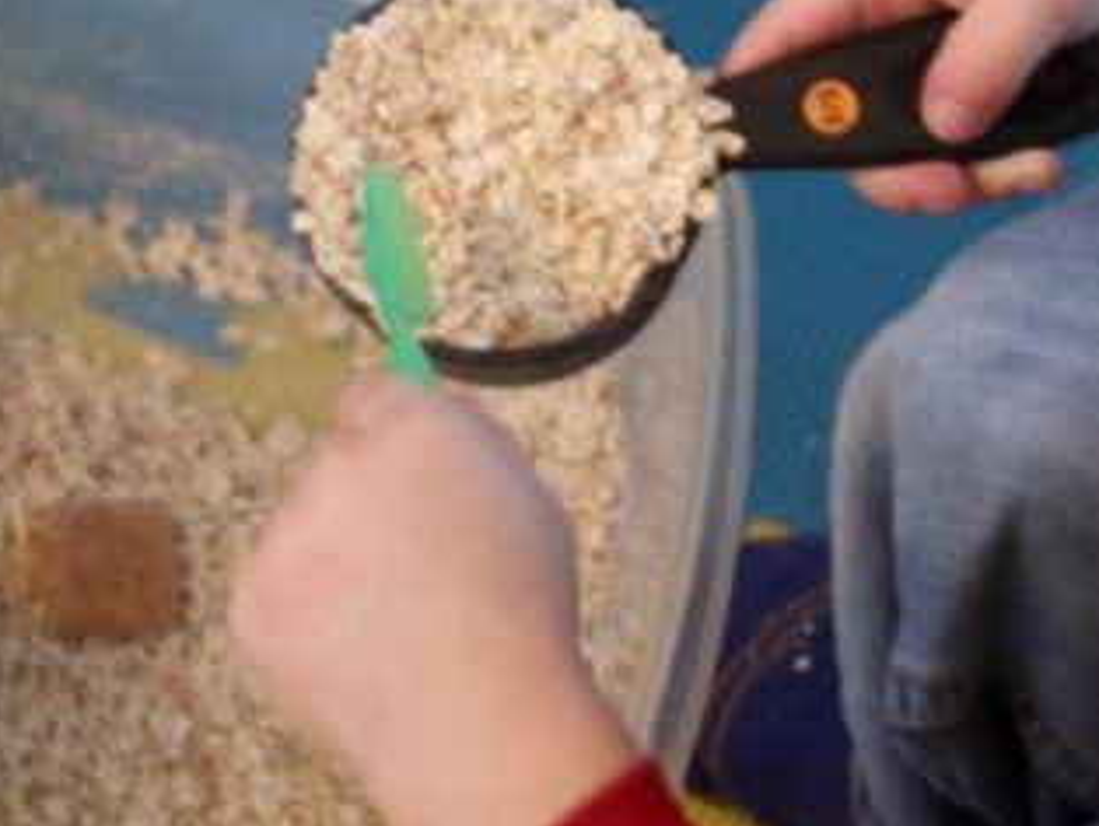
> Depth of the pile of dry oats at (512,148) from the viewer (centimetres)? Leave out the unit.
88.2
